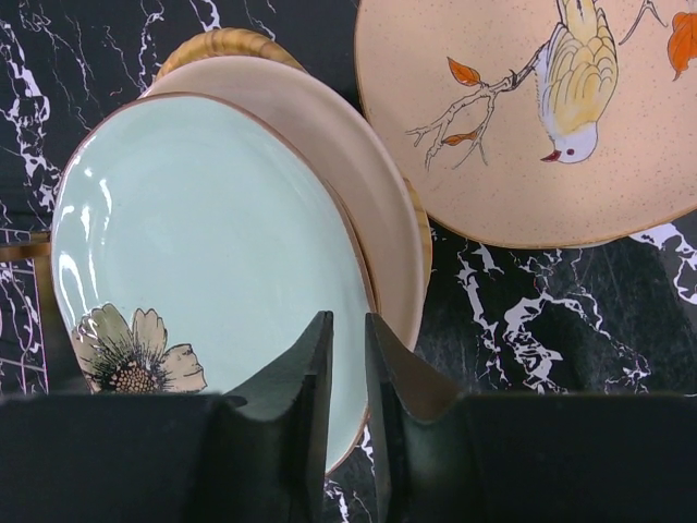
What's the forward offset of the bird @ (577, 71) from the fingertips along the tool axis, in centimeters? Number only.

13.1

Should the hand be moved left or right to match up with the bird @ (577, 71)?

right

